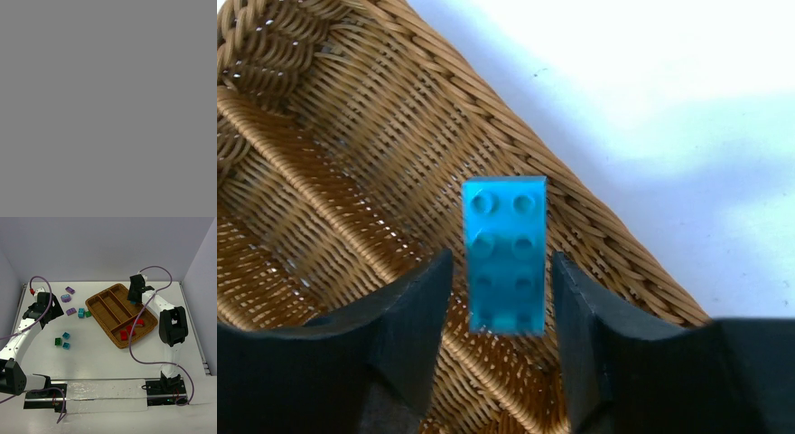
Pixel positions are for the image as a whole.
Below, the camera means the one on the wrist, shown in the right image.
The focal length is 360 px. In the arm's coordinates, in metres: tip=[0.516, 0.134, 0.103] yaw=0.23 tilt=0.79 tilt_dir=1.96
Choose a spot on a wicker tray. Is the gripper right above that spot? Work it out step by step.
Wicker tray: pixel (353, 136)
Where the gripper would land: (500, 259)
Gap right in the picture ≈ -0.111 m
Gap up in the picture ≈ 0.061 m
Picture right, in the arm's axes = (cos(yaw), sin(yaw)) = (cos(0.23), sin(0.23)) = (0.974, 0.228)
Picture up, in the arm's axes = (-sin(yaw), cos(yaw)) = (-0.228, 0.974)
Move = gap right × picture right + gap up × picture up = -0.111 × (0.974, 0.228) + 0.061 × (-0.228, 0.974) = (-0.122, 0.034) m
Goal = tip + move = (0.516, 0.134) + (-0.122, 0.034) = (0.394, 0.168) m
Distance to move = √((-0.122)² + 0.034²) = 0.127 m
Lined up (within 0.02 m)? 0.127 ≥ 0.02, so no
